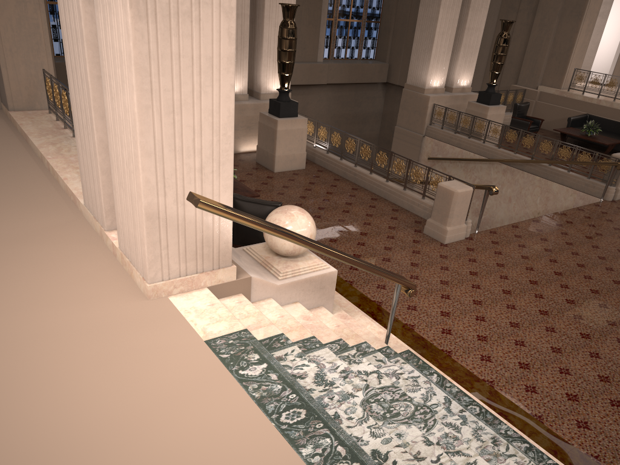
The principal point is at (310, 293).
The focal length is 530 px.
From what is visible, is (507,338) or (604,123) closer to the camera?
(507,338)

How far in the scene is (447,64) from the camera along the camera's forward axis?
13461 mm

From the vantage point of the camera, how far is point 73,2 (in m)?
3.95

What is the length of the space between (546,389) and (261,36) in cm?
861

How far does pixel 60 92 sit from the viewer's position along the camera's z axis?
715 cm

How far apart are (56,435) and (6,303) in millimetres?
1480

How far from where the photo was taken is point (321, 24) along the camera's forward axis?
60.6 feet

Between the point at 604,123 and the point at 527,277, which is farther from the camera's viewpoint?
the point at 604,123

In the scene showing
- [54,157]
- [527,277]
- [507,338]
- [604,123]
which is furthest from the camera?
[604,123]

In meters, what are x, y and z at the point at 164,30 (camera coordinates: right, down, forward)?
(-0.88, -1.60, 3.24)

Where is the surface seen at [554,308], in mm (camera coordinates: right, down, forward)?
(2969, 179, 6483)

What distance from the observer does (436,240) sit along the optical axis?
26.1ft

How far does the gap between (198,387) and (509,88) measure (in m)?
16.8

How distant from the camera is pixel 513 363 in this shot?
542 cm

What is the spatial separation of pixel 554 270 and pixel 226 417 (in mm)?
5924

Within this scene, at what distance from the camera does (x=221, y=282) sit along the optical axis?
14.3 ft

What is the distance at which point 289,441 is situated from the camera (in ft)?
9.64

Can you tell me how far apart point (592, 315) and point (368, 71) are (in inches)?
640

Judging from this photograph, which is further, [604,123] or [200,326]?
[604,123]

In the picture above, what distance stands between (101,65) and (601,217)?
883cm

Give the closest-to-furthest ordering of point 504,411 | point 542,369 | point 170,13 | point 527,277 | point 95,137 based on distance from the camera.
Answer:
point 170,13 < point 95,137 < point 504,411 < point 542,369 < point 527,277

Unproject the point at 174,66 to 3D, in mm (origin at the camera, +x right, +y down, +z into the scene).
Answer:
(-859, -1437, 3369)

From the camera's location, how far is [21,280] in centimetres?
412
